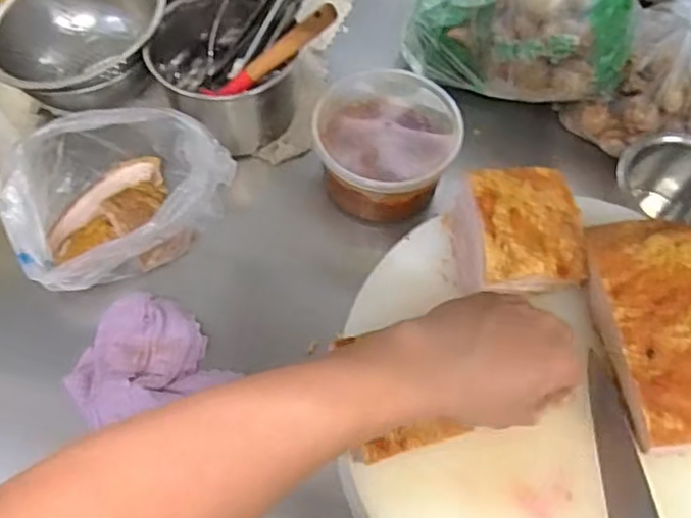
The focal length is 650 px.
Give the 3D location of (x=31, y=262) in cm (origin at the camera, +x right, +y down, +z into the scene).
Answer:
(-28.7, 0.3, 58.1)

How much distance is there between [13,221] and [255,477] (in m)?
0.398

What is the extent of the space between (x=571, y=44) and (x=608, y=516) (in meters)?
0.434

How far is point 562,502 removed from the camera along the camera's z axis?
461 mm

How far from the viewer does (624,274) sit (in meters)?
0.471

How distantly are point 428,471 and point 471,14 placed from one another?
18.16 inches

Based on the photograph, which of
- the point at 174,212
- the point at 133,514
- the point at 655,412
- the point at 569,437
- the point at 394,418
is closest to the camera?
the point at 133,514

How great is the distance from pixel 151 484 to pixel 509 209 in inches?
13.07

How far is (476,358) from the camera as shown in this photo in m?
0.369

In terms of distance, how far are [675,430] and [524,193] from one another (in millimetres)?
199

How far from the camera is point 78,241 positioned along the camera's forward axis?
643 millimetres

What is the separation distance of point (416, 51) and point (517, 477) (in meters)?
0.488

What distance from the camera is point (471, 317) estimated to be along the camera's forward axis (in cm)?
38.5

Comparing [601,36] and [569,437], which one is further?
[601,36]

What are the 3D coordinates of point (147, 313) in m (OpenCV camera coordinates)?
(-0.185, 0.051, 0.599)

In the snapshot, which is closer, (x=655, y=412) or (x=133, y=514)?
(x=133, y=514)

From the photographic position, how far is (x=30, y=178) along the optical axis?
1.943ft

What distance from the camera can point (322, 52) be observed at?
804mm

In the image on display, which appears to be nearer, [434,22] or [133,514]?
[133,514]

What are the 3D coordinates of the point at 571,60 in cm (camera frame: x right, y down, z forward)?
(22.4, -19.8, 65.1)

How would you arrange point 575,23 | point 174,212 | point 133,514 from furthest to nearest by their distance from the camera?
point 575,23, point 174,212, point 133,514

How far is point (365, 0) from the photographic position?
2.780 ft

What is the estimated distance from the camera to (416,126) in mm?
668
